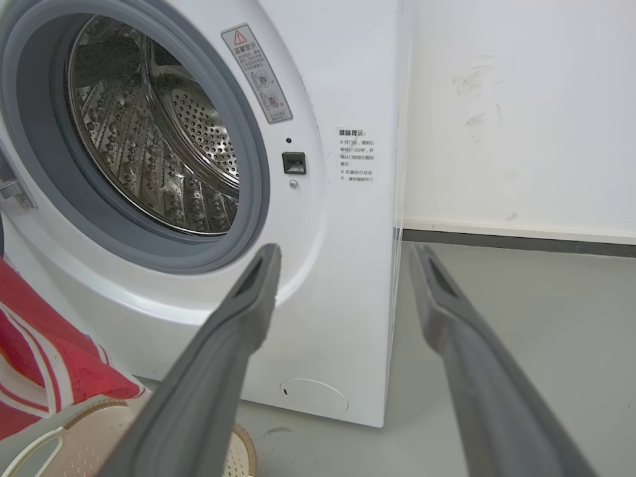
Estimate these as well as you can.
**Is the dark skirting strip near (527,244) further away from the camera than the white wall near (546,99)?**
yes

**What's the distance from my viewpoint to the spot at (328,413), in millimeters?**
557 mm

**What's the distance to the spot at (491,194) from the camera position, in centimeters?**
86.2 cm

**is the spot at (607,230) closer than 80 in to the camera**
yes

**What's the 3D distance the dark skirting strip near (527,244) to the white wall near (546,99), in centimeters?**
39.8 cm

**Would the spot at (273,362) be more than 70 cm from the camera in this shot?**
no

